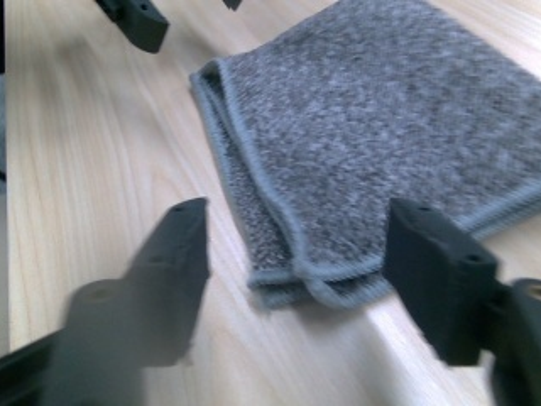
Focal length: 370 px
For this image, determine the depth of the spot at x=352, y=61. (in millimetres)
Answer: Approximately 183 mm.
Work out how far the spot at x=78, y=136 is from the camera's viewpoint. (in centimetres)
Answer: It's about 20.4 cm away.
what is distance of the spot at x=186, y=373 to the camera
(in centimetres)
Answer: The spot at x=186, y=373 sits about 12.3 cm away.
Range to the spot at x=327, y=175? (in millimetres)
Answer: Close to 148 mm.
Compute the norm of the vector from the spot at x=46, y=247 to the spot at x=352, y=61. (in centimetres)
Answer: Best guess: 16.8 cm.
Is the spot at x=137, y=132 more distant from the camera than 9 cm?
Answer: Yes.
